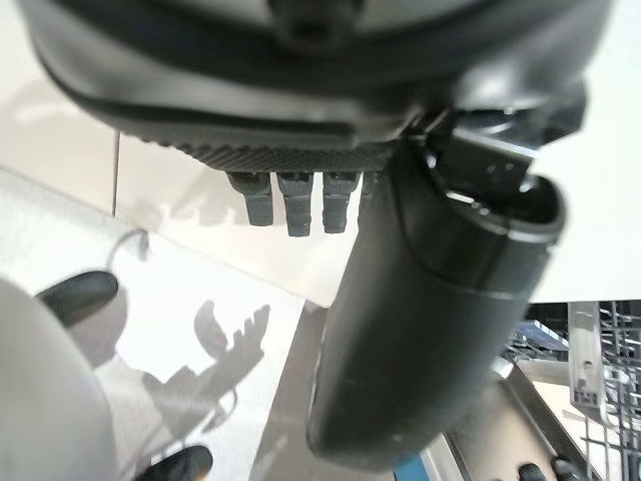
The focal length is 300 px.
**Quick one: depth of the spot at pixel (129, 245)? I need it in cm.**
approximately 57.5cm

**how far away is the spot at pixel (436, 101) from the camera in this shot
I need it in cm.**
approximately 5.1cm

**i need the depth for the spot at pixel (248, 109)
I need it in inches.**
approximately 2.0in

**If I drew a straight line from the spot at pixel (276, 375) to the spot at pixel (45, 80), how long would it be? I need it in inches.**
approximately 25.7in

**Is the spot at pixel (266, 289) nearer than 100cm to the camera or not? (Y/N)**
Y

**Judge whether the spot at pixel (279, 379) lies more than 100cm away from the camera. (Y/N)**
N

